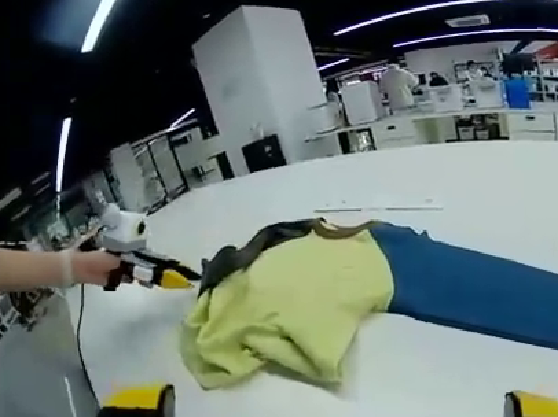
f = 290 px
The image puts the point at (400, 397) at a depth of 17.3 cm.
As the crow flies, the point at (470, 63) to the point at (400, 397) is 658.5 cm.
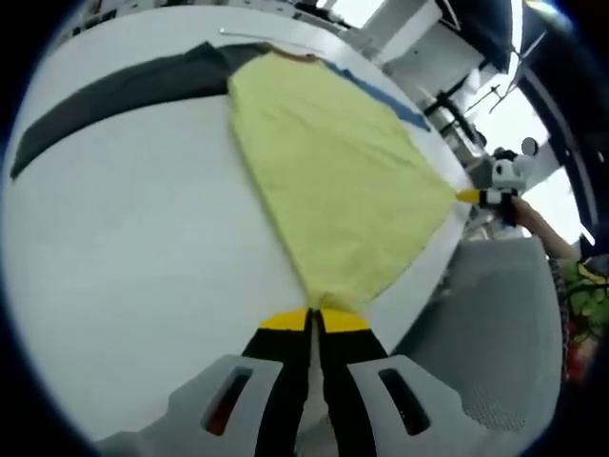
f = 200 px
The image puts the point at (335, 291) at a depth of 13.7 cm.
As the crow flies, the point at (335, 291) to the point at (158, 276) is 11.6 cm.
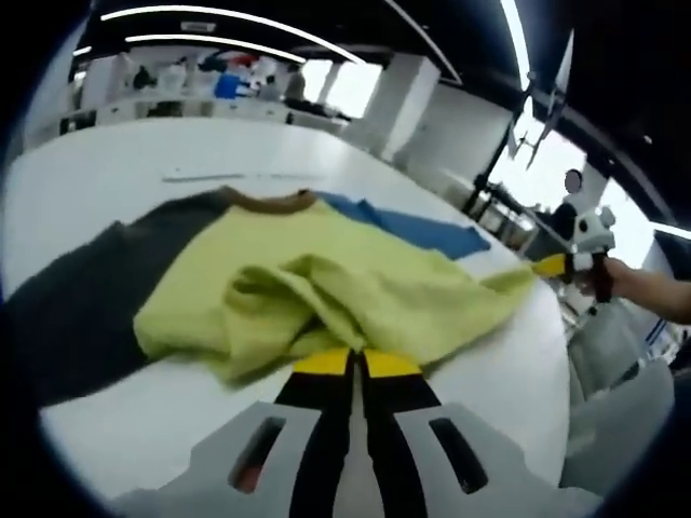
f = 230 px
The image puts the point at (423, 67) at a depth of 299.9 cm.
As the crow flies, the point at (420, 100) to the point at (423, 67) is 71.4 cm.
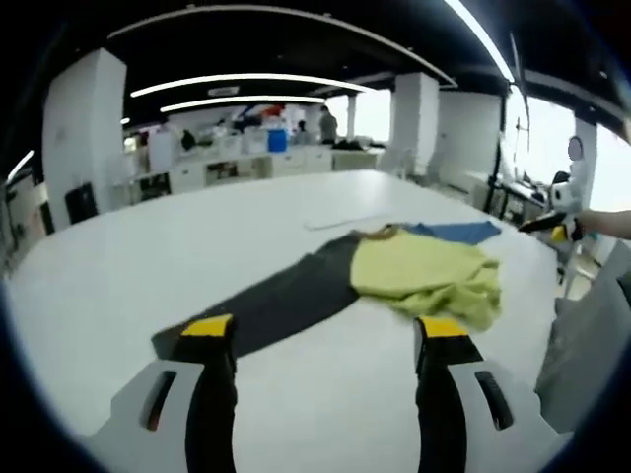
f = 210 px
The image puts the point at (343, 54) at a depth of 304.7 cm.
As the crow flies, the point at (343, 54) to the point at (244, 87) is 315.9 cm.
